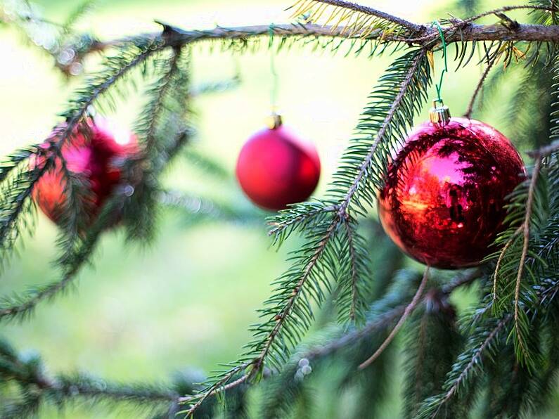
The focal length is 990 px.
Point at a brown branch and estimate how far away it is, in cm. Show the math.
Pixel: (525, 247)
Opposite edges: (522, 351), (536, 159)
Apparent size = √((536 − 522)² + (351 − 159)²) = 193 px
Physical size ≈ 7.8 cm
Distance = focal length × physical size / apparent size = 990 × 7.8 / 193 = 40.0 cm
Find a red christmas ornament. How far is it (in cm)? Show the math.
Pixel: (448, 190)
Opposite edges: (419, 260), (478, 121)
Apparent size = √((478 − 419)² + (260 − 121)²) = 151 px
Physical size ≈ 7.2 cm
Distance = focal length × physical size / apparent size = 990 × 7.2 / 151 = 47.2 cm
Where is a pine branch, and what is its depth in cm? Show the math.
Pixel: (325, 233)
Opposite edges: (193, 413), (423, 53)
Apparent size = √((423 − 193)² + (413 − 53)²) = 427 px
Physical size ≈ 19.8 cm
Distance = focal length × physical size / apparent size = 990 × 19.8 / 427 = 45.9 cm
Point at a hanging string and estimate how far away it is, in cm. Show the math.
Pixel: (273, 72)
Opposite edges: (271, 23), (274, 112)
Apparent size = √((274 − 271)² + (112 − 23)²) = 89 px
Physical size ≈ 5.7 cm
Distance = focal length × physical size / apparent size = 990 × 5.7 / 89 = 63.4 cm
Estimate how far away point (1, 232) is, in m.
0.49
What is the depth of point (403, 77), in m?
0.47
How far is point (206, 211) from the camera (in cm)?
84.5
